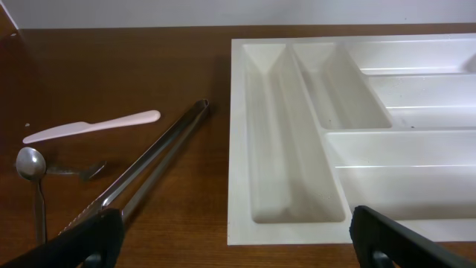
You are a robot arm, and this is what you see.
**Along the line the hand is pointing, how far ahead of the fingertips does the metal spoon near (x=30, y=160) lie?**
~15.5 cm.

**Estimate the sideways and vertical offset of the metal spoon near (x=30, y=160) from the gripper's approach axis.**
Left by 23.2 cm, down by 7.1 cm.

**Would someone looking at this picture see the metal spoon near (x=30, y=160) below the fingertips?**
No.

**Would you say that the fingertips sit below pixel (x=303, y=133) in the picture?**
Yes.

